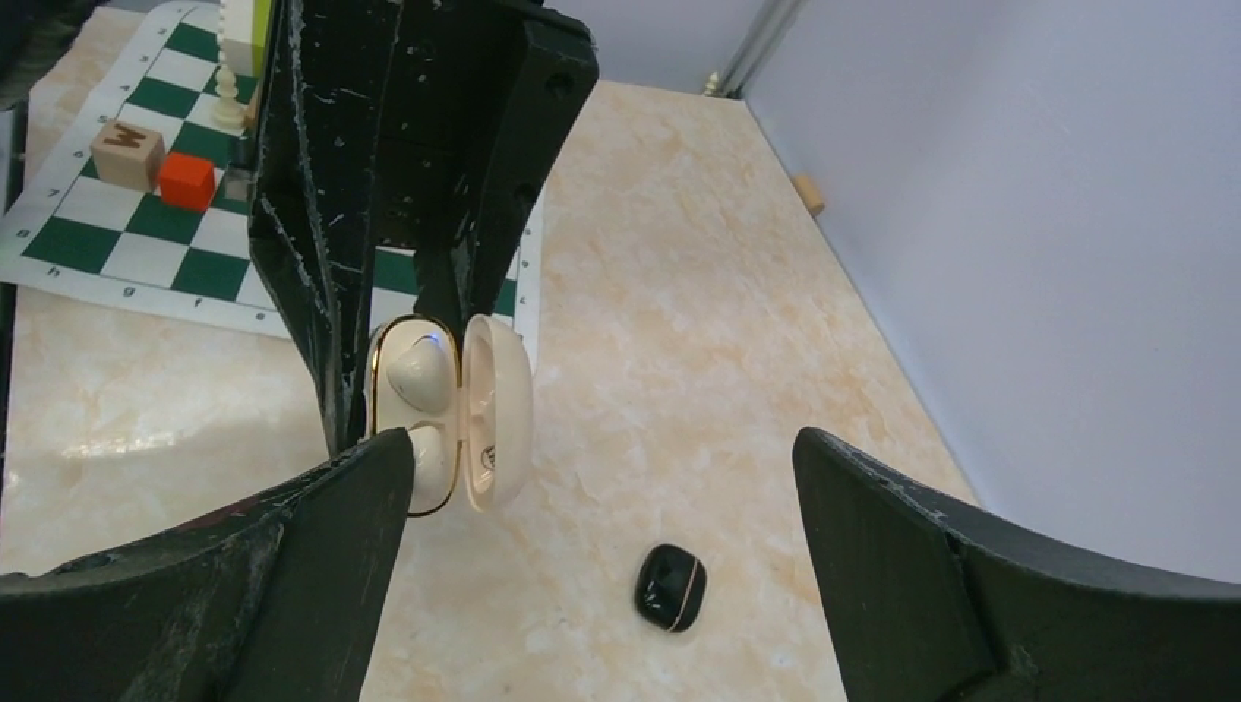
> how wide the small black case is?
Around 4.5 cm.
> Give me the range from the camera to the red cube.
Around 41.4 cm.
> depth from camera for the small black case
Around 40.8 cm.
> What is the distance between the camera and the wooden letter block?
Around 40.0 cm.
